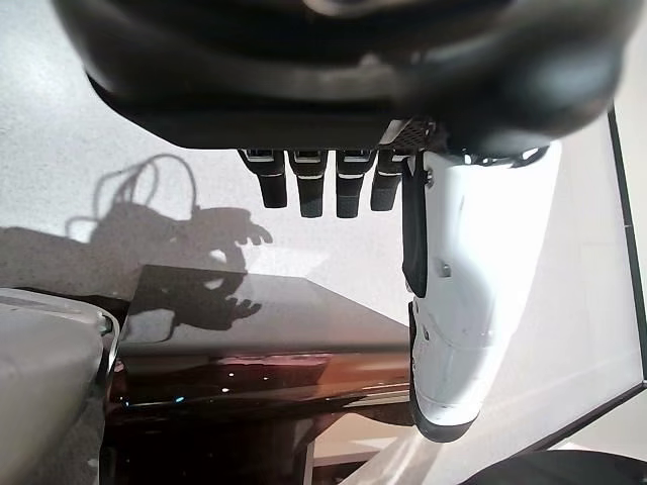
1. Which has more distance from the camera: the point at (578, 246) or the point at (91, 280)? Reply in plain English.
Probably the point at (578, 246).
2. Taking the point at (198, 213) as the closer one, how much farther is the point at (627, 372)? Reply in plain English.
About 657 mm further away.
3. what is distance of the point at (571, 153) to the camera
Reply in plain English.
About 1191 mm from the camera.
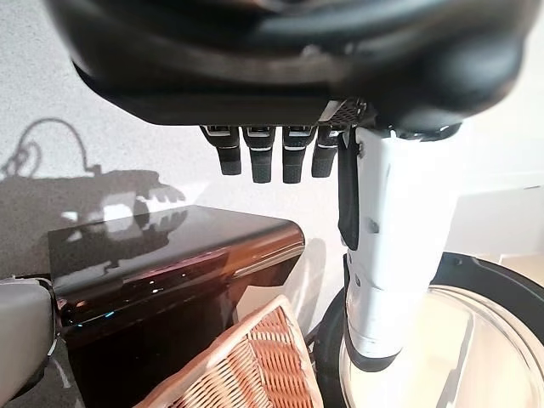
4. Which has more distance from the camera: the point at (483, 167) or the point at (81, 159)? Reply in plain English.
Probably the point at (483, 167).
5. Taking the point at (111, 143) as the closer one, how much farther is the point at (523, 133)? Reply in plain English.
About 782 mm further away.
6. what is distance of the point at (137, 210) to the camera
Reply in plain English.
About 594 mm from the camera.
